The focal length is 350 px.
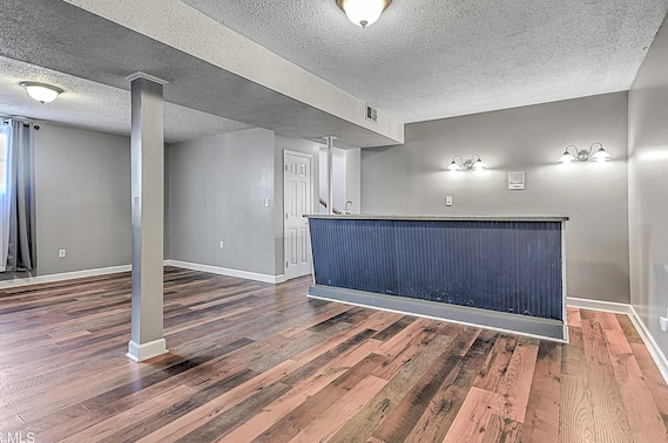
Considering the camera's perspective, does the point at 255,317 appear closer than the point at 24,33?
No

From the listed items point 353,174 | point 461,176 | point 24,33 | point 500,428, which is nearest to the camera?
point 500,428

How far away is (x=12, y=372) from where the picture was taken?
259cm

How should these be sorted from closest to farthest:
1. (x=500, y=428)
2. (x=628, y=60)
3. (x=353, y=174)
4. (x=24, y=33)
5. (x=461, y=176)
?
1. (x=500, y=428)
2. (x=24, y=33)
3. (x=628, y=60)
4. (x=461, y=176)
5. (x=353, y=174)

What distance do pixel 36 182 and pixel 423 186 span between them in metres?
5.81

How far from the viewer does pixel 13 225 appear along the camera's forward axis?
5181mm

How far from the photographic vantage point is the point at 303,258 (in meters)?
6.09

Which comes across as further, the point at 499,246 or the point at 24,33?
the point at 499,246

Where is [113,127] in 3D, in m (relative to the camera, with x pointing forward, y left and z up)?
(5.79, 3.54, 1.53)

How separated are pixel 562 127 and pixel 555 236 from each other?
195 centimetres

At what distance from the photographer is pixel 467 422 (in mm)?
1863

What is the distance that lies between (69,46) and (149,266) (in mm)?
1591

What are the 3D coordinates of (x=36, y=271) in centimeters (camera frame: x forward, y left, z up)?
(552, 444, -74)

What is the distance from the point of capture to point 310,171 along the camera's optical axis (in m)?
6.20

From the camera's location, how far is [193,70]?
106 inches

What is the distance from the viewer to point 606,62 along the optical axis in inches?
121

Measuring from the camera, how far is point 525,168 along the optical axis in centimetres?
444

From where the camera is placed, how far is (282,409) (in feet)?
6.67

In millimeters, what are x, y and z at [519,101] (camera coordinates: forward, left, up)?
(4231, -2309, 1498)

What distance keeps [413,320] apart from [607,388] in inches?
65.6

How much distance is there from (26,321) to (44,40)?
2.89m

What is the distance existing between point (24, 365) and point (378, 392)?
8.44 feet

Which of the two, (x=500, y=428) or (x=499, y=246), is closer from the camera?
(x=500, y=428)
